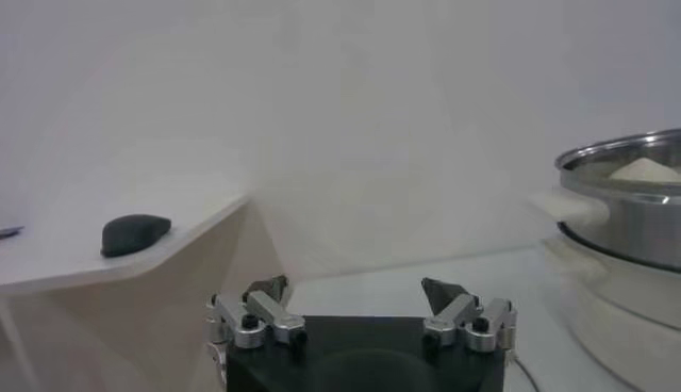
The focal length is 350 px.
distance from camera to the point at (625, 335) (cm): 34.0
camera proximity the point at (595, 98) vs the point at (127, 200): point at (595, 98)
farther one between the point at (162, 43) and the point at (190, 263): point at (190, 263)
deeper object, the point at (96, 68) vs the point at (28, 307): point at (28, 307)
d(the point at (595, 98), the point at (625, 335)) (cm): 43.8
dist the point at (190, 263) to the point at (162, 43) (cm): 44.8
